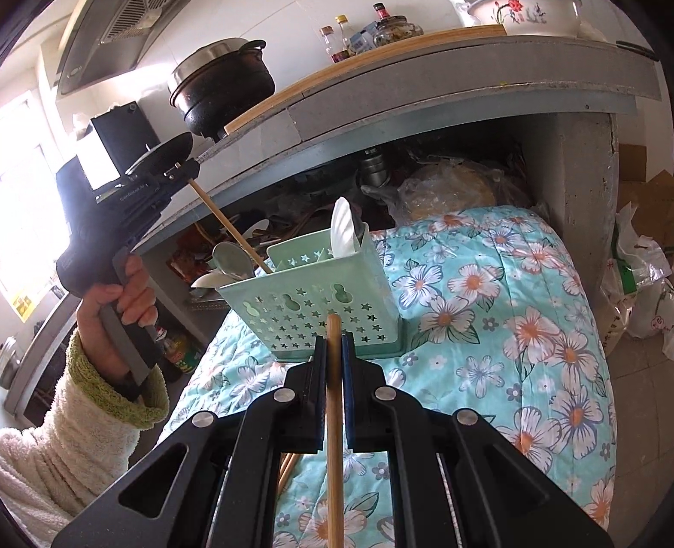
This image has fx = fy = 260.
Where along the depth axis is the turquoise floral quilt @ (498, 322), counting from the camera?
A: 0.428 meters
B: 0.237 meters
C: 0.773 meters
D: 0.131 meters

B: 0.237 meters

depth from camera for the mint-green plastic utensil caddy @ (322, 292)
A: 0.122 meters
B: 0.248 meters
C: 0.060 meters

B: 0.248 meters

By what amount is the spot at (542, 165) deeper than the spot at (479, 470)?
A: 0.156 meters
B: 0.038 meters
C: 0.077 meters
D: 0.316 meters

D: 0.316 meters

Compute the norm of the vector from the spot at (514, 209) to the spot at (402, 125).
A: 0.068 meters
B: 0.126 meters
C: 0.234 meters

C: 0.234 meters

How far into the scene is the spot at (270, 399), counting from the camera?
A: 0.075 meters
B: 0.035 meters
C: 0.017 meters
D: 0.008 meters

A: 0.075 meters

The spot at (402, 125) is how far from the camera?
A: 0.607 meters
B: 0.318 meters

B: 0.318 meters

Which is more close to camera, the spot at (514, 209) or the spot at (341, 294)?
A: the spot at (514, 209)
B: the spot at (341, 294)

B: the spot at (341, 294)

